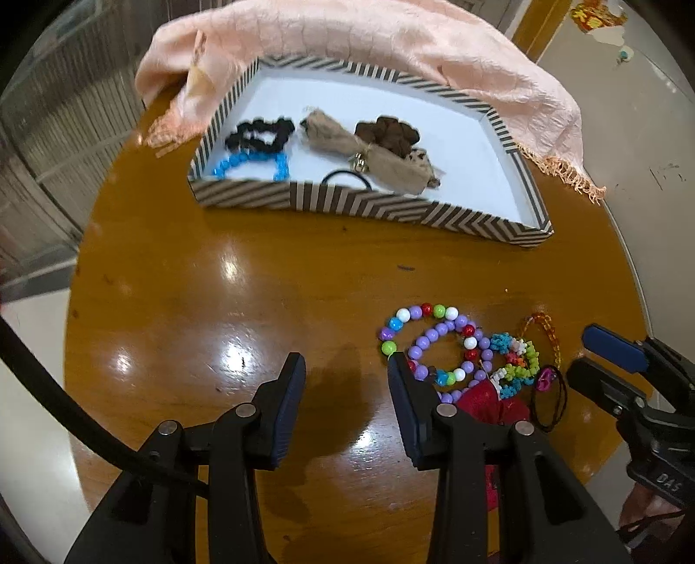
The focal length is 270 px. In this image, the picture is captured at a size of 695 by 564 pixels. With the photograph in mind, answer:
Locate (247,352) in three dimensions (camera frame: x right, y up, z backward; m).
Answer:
(-0.064, -0.039, -0.159)

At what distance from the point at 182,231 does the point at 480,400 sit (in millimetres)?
253

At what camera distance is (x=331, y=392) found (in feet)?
0.523

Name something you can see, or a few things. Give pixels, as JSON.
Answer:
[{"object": "black hair tie", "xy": [560, 404]}, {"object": "mixed-colour bead bracelet", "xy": [408, 315]}, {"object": "blue bracelet", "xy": [278, 163]}]

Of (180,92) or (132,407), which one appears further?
(180,92)

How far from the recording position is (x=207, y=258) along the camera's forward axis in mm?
175

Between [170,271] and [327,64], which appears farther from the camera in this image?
[327,64]

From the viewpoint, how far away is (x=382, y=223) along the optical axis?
0.688 ft

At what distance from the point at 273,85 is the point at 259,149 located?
15.3 cm

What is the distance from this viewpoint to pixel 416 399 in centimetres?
8.4

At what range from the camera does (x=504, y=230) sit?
207 mm

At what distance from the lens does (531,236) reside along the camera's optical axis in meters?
0.212

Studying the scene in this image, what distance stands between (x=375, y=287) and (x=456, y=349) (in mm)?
77

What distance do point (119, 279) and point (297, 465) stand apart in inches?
7.59

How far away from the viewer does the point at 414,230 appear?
0.214 m

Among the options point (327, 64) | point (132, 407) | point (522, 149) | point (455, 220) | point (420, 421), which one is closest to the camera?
point (420, 421)

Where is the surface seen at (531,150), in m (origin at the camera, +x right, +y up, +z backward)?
(0.302, 0.233, -0.318)

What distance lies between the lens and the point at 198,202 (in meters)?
0.177
